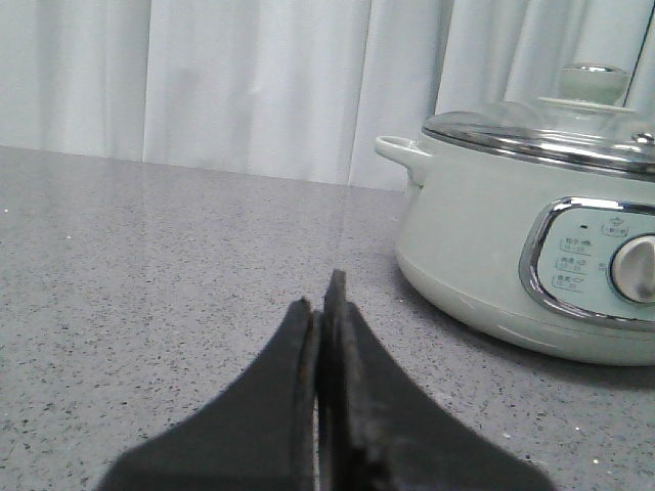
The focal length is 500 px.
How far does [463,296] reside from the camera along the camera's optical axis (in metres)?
0.340

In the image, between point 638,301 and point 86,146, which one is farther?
point 86,146

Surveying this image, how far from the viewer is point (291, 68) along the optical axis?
28.99 inches

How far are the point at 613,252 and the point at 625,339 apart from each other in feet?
0.191

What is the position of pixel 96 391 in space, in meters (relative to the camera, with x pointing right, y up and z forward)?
(-0.119, -0.086, 0.259)

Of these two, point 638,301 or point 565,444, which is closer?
point 565,444

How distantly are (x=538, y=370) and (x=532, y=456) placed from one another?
0.286 ft

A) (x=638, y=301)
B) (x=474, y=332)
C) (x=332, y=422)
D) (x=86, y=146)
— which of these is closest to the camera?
(x=332, y=422)

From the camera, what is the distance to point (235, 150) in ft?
2.538

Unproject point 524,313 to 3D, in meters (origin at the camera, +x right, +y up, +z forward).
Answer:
(0.123, -0.057, 0.316)

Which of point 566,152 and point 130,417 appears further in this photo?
point 566,152

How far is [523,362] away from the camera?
335mm

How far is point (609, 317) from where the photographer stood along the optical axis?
0.970 ft

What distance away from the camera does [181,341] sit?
12.30 inches

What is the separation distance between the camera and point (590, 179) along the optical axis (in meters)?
0.290

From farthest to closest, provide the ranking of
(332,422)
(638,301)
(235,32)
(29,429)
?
(235,32) → (638,301) → (29,429) → (332,422)

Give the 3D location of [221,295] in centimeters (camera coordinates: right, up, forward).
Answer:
(-8.0, -5.4, 37.8)

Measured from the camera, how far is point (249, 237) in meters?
0.510

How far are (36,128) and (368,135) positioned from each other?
497mm

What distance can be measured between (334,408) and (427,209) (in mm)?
282

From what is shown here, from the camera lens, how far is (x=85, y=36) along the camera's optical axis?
0.709m

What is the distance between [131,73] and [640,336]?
690 millimetres

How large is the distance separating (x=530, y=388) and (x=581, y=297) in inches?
2.49
